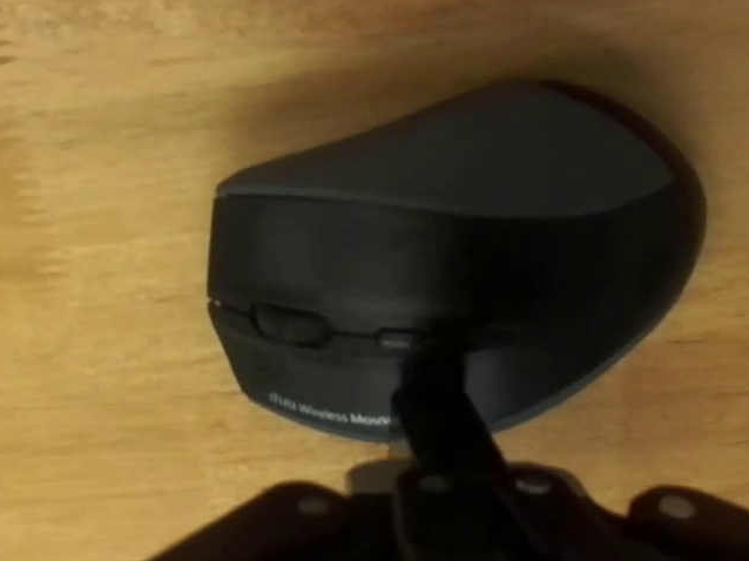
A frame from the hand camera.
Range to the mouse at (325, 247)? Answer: About 16.0 cm
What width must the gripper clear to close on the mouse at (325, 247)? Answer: About 6.3 cm
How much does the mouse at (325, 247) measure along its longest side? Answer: About 9.8 cm
